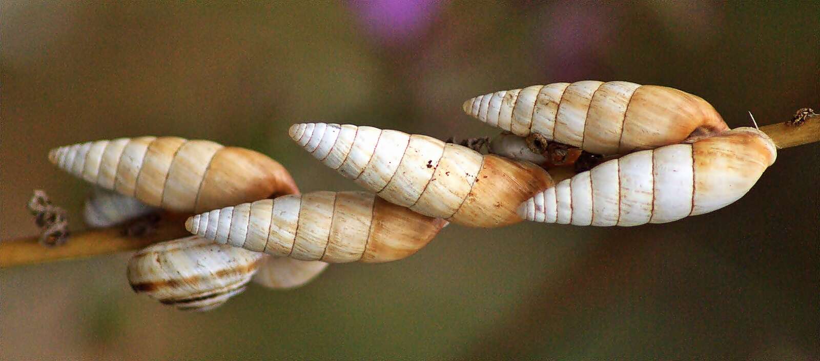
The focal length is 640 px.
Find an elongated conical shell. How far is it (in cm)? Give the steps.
Pixel: (425, 172)
Edges: (289, 133), (550, 184)
Apparent size = sqrt((550 - 289)**2 + (184 - 133)**2) = 266 px
Actual size ~ 2.2 cm
Depth = focal length * actual size / apparent size = 640 * 2.2 / 266 = 5.3 cm
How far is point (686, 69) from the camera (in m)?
0.071
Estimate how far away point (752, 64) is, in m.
0.068
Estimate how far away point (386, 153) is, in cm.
5.2
